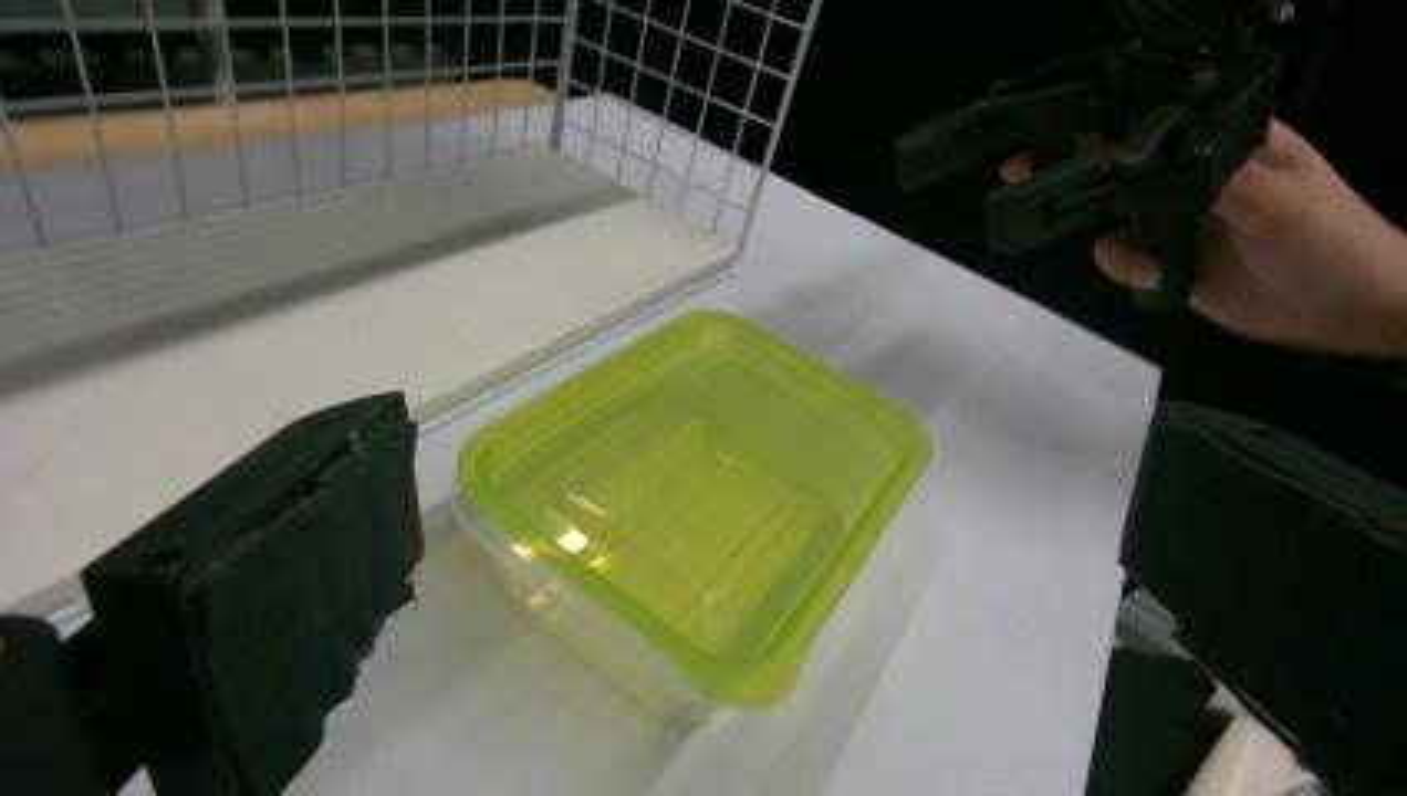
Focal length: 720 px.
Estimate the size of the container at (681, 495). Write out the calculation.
Physical size: about 11.2 cm
Edges: (522, 406), (842, 596)
Apparent size = sqrt((842 - 522)^2 + (596 - 406)^2) = 372 px
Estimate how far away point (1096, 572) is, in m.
0.31
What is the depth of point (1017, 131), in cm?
31.3
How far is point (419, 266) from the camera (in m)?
0.33
